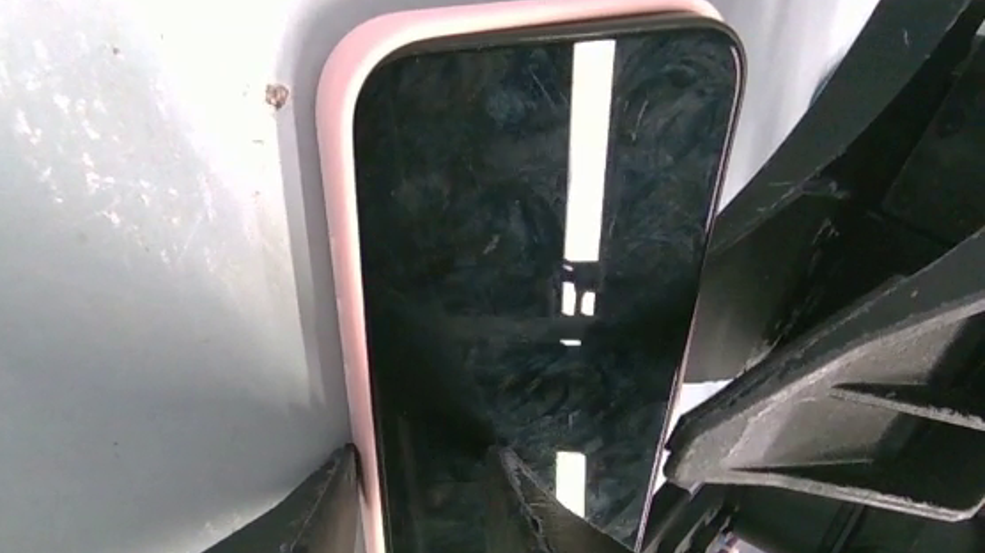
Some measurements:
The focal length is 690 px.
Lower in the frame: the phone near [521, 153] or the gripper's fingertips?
the gripper's fingertips
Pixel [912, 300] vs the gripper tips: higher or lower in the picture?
higher
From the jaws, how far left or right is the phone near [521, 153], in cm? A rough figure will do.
right by 2
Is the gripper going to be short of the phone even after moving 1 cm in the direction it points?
yes
